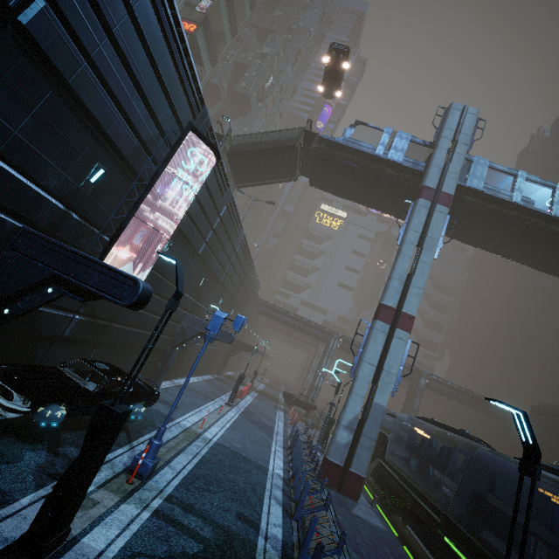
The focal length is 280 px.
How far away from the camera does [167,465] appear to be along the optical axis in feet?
31.1

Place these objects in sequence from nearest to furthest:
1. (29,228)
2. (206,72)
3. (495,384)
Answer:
(29,228) < (206,72) < (495,384)

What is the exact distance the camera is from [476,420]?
148 feet

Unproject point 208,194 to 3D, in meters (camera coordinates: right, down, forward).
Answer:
(-3.86, -4.62, 15.15)

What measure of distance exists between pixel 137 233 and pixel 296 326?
3425 cm

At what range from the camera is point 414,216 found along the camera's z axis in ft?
60.5

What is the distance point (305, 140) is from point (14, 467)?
23898 millimetres

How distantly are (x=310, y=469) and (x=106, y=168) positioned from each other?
14932 mm

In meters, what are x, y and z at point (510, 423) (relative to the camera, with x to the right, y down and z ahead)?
(32.16, 20.00, 38.91)

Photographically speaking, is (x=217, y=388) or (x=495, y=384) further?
(x=495, y=384)

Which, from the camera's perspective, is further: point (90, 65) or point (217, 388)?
point (217, 388)

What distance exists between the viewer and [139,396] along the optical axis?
388 inches

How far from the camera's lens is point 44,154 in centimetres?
696

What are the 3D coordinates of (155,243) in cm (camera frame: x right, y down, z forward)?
(-566, -165, 1270)

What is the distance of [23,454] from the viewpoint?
6895 mm

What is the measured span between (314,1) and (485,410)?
82.1 m

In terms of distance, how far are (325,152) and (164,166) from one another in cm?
1520

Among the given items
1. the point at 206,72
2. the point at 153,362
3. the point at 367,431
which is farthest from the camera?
the point at 206,72

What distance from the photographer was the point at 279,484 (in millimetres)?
11977

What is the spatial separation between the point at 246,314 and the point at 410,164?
25.8 metres

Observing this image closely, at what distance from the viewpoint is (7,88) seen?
582cm

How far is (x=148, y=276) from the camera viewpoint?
12844 millimetres

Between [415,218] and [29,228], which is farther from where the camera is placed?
[415,218]
